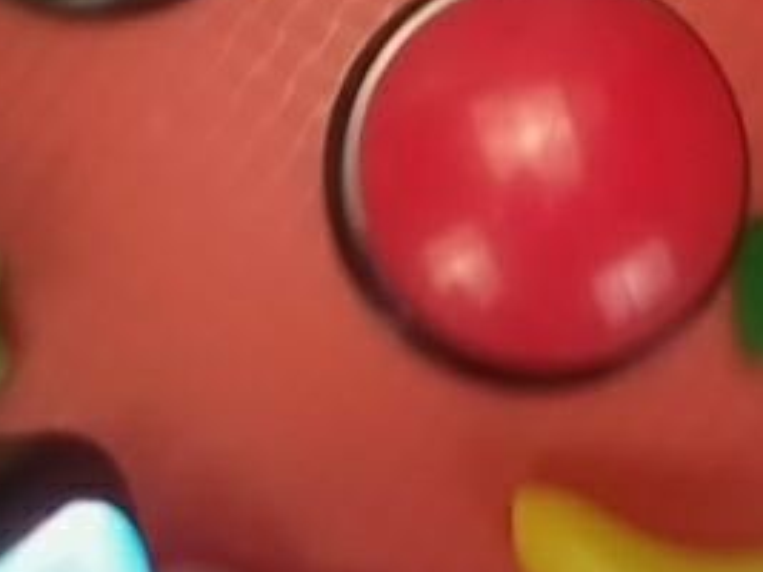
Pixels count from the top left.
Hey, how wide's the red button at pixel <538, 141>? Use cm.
Approximately 7.3 centimeters.

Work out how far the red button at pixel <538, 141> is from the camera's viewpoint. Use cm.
About 16.1 centimeters from the camera.

